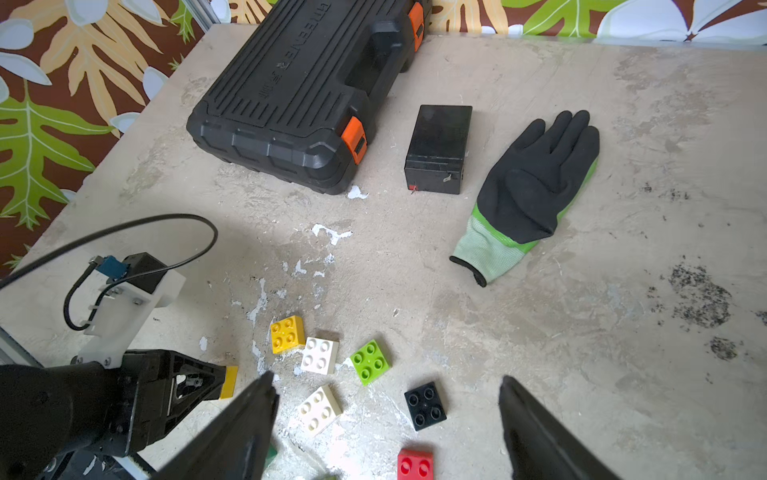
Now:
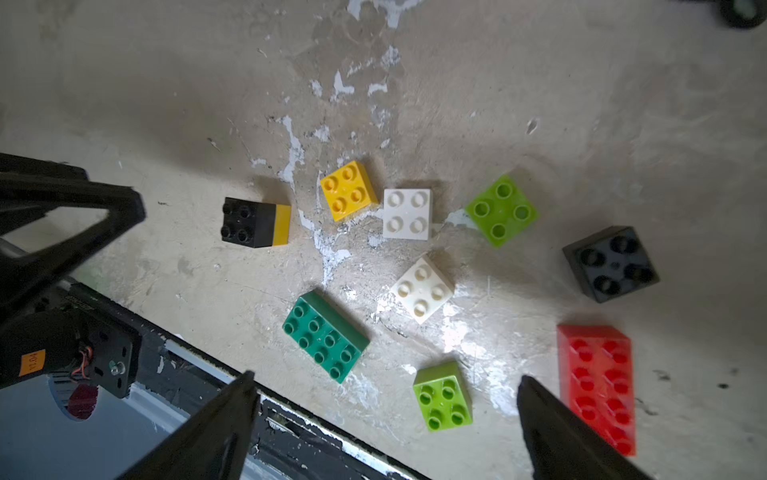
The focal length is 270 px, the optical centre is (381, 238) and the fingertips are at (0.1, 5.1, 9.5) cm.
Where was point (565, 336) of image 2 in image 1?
[400, 457]
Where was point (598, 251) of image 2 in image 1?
[416, 395]
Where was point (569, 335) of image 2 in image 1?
[402, 456]
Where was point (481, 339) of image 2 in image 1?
[354, 457]
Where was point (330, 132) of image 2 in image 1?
[286, 293]
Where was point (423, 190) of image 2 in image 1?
[328, 341]
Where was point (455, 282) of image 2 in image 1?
[343, 408]
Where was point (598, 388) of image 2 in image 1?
out of view
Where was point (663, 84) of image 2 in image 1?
[456, 303]
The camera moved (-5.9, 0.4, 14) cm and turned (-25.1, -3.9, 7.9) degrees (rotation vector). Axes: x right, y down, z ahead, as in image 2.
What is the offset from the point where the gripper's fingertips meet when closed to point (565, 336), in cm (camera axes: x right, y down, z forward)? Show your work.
In image 1: (400, 457)
Lens distortion: small
Corrected for the turn = (400, 457) rotated by (25.1, 3.9, -7.9) degrees = (430, 302)
Parallax in x = 430 - 565 = -135 px
Pixels from centre = 430 - 381 = 49 px
Depth = (focal length * move right - pixels from centre * move ahead) / parallax = (270 * (-5.9) - 49 * 14) / (-135) = (-1593 - 686) / (-135) = -2279 / (-135) = 16.9 cm
Right of the camera ≈ 11.5 cm
Down from the camera ≈ 5.7 cm
From the fingertips = (right, down, depth) - fingertips = (11.5, 5.7, 16.9) - (0.1, 5.1, 9.5) = (11.4, 0.6, 7.4) cm
Between the fingers? no
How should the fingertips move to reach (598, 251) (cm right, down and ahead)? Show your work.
In image 1: (416, 395)
Lens distortion: small
Corrected for the turn = (416, 395) rotated by (25.1, 3.9, -7.9) degrees = (441, 257)
Parallax in x = 441 - 598 = -157 px
Pixels from centre = 441 - 381 = 60 px
Depth = (focal length * move right - pixels from centre * move ahead) / parallax = (270 * (-5.9) - 60 * 14) / (-157) = (-1593 - 840) / (-157) = -2433 / (-157) = 15.5 cm
Right of the camera = (x - centre x) * depth / focal length = (598 - 381) * 15.5 / 270 = 12.5 cm
Down from the camera = (y - centre y) * depth / focal length = (251 - 238) * 15.5 / 270 = 0.7 cm
From the fingertips = (right, down, depth) - fingertips = (12.5, 0.7, 15.5) - (0.1, 5.1, 9.5) = (12.4, -4.4, 6.0) cm
Between the fingers? no
